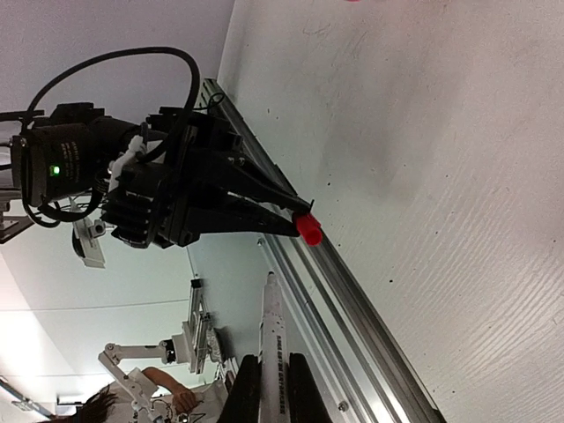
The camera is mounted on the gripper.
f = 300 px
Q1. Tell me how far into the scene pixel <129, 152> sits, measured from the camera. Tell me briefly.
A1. Somewhere near 0.148 metres.

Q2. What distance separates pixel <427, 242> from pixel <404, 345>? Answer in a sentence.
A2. It comes to 0.088 metres.

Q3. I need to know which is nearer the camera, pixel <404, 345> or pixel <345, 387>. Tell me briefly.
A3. Looks like pixel <404, 345>.

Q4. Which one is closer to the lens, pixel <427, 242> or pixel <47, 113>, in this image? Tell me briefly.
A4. Closer: pixel <427, 242>

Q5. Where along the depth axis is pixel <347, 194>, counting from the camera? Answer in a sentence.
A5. It's roughly 0.278 metres from the lens.

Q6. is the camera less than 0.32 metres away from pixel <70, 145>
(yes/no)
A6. yes

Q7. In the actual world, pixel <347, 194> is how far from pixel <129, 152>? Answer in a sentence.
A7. My estimate is 0.196 metres.

